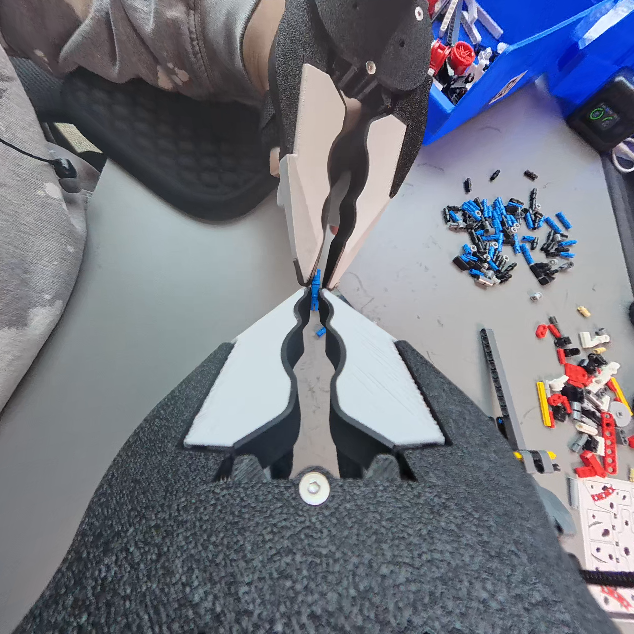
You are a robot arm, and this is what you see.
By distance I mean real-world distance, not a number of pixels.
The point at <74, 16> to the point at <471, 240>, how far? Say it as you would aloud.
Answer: thirty-eight centimetres
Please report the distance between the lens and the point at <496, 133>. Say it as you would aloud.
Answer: thirty-four centimetres
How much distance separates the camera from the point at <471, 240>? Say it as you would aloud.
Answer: twenty-nine centimetres
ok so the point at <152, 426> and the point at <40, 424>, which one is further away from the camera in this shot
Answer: the point at <40, 424>
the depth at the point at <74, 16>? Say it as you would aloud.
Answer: nineteen centimetres
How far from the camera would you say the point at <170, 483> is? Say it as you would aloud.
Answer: six centimetres
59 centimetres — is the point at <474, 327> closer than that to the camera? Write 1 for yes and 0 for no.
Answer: 1
